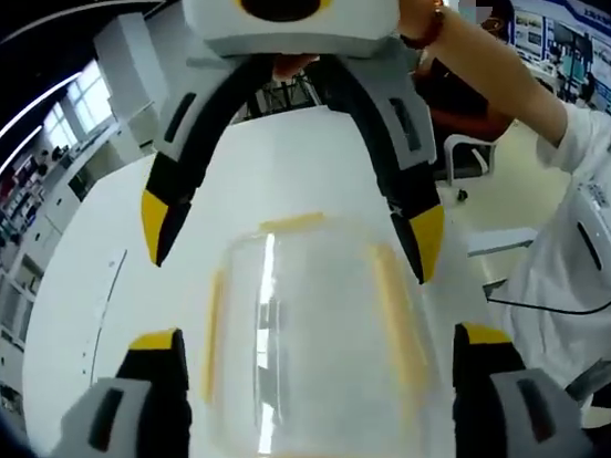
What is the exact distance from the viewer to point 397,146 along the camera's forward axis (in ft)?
0.309

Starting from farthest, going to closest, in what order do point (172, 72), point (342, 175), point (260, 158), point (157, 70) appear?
1. point (172, 72)
2. point (157, 70)
3. point (260, 158)
4. point (342, 175)

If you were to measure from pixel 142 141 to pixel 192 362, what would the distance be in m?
4.305

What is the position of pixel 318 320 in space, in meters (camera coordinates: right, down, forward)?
(0.012, 0.094, 0.228)

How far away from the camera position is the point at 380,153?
0.339 feet

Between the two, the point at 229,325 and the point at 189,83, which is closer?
the point at 189,83

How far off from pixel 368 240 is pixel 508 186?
1617mm

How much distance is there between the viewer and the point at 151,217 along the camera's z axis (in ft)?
0.360

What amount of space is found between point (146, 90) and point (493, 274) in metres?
4.525

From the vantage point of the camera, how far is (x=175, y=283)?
29.4cm

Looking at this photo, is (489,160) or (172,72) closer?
(489,160)

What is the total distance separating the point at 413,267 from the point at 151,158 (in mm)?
843

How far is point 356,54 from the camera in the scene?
7.6 centimetres

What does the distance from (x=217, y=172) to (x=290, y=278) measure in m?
0.316

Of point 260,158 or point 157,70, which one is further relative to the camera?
point 157,70

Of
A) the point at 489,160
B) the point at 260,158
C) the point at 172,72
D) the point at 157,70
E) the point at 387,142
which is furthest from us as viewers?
the point at 172,72

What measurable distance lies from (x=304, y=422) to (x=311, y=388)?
3.6 cm

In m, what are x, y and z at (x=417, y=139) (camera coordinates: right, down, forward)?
(0.052, -0.041, 0.093)

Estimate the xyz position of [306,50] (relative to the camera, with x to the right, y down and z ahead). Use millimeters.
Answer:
(-1, -72, 74)

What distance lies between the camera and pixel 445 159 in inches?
28.34

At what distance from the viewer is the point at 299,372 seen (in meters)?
0.195

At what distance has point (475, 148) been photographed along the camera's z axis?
0.844 meters

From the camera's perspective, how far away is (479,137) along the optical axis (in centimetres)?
64.2
